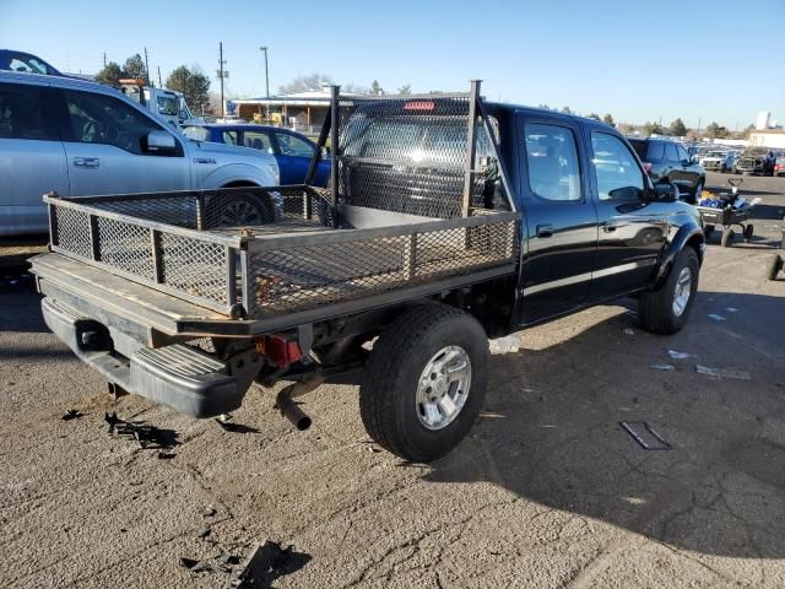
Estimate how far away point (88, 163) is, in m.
6.32
